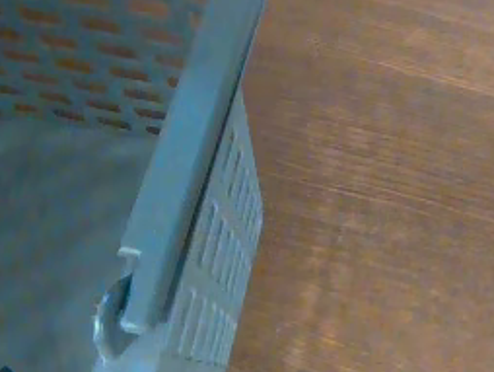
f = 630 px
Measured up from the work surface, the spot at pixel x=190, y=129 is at 0.285 metres.
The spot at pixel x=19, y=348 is 0.033 metres above the work surface.
